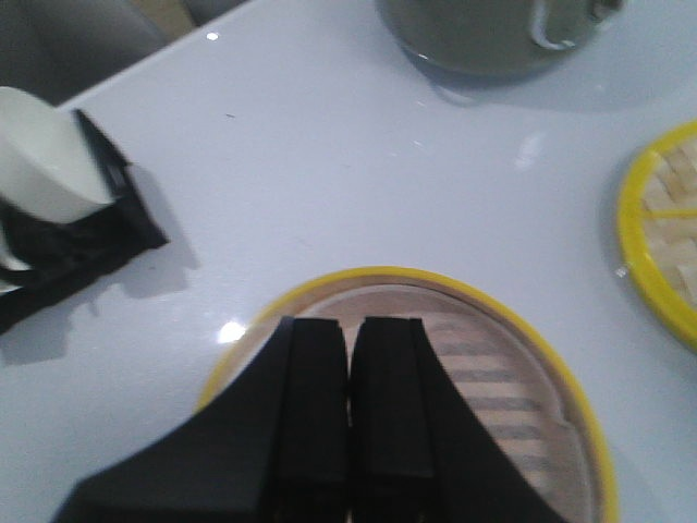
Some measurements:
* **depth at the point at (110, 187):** 44.1 cm
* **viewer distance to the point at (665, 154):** 44.7 cm
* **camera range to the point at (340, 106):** 54.9 cm
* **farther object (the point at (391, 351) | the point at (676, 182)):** The point at (676, 182)
